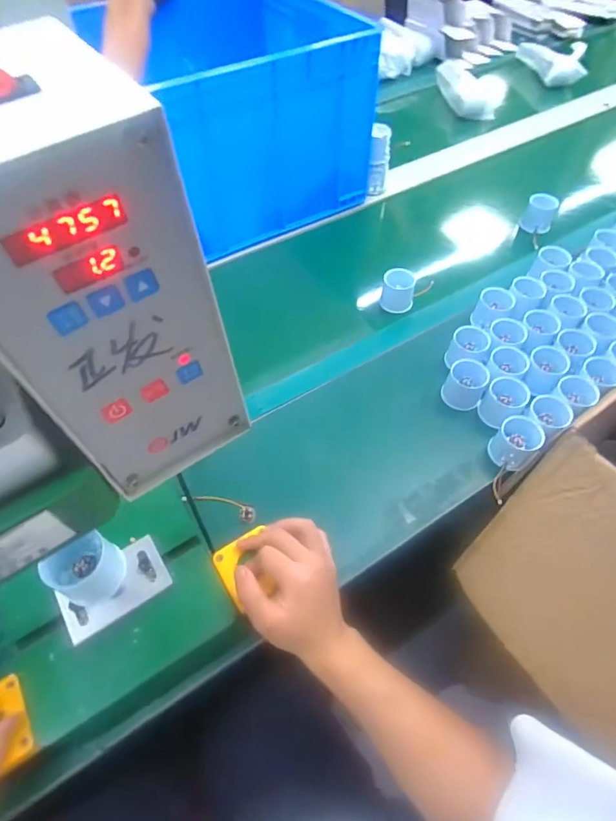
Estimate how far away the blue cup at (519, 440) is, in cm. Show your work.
Edge pixels: (534, 420), (498, 467)
True size ≈ 7.5 cm
Size in pixels = √((534 - 498)² + (467 - 420)²) = 59 px
Focal length ≈ 470 px
Depth = focal length · true size / size in pixels = 470 · 7.5 / 59 = 59.7 cm
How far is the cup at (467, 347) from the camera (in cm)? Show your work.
Edge pixels: (444, 353), (490, 353)
True size ≈ 6.6 cm
Size in pixels = 490 - 444 = 46 px
Depth = focal length · true size / size in pixels = 470 · 6.6 / 46 = 67.4 cm
